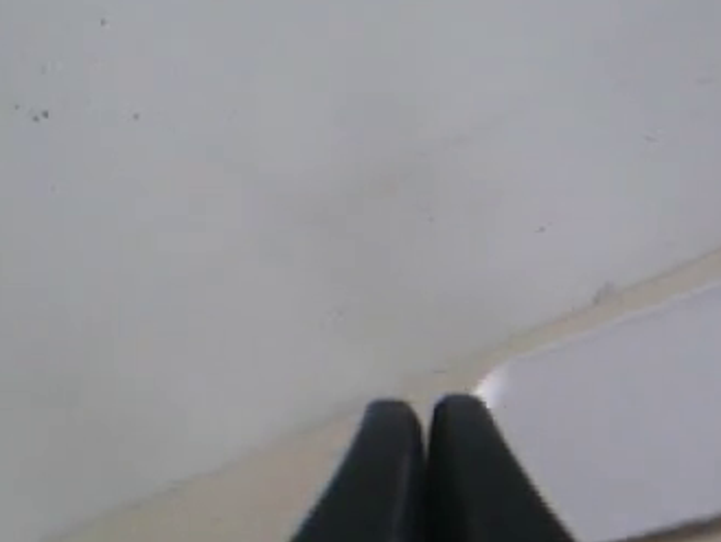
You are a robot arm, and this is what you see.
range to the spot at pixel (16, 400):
857mm
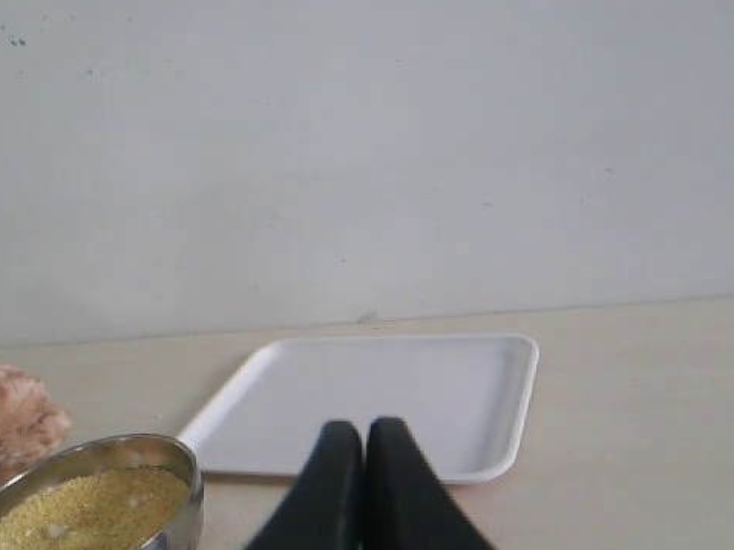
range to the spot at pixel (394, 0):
590mm
